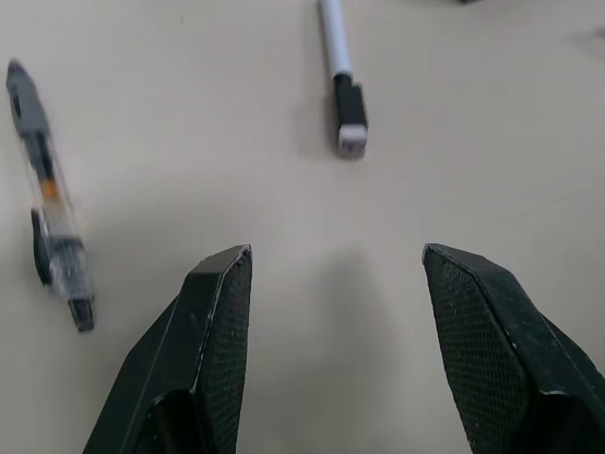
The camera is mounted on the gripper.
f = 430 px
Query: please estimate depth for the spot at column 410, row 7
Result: 8.3 inches
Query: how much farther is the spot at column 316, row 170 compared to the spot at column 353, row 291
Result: 1.2 inches
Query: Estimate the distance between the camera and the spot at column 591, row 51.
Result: 7.7 inches
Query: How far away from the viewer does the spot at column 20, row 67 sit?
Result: 6.9 inches
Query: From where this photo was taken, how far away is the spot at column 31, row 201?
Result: 5.6 inches
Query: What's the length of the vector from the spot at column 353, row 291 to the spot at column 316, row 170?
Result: 2.0 inches
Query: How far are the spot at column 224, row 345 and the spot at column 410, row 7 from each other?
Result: 7.9 inches
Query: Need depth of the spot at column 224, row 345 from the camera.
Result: 2.9 inches
